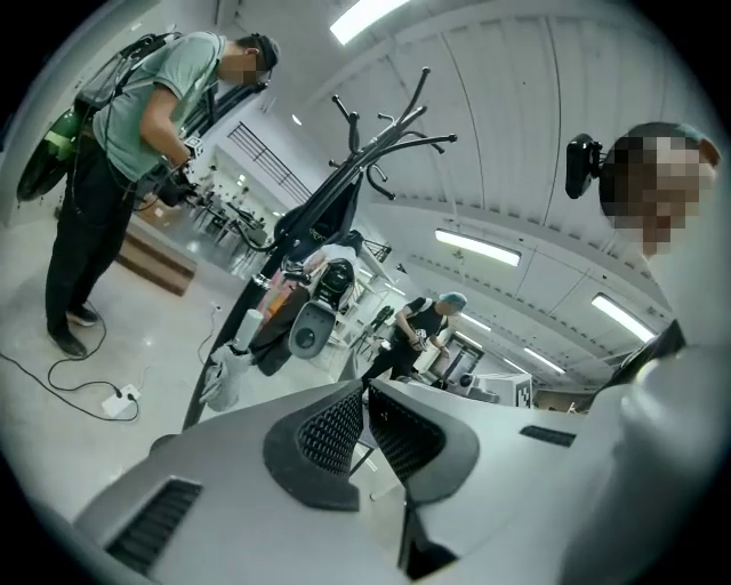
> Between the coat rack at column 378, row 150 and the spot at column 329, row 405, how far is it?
Best guess: 53.7 centimeters.
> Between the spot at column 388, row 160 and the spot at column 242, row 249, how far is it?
Best guess: 342.5 centimeters.
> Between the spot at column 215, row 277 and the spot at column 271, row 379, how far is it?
Best guess: 184.3 centimeters.
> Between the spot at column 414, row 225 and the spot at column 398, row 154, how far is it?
Best guess: 133.5 centimeters.
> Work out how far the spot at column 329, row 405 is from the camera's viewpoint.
7.4 centimeters or so.
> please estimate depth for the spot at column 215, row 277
Its depth is about 211.7 centimeters.
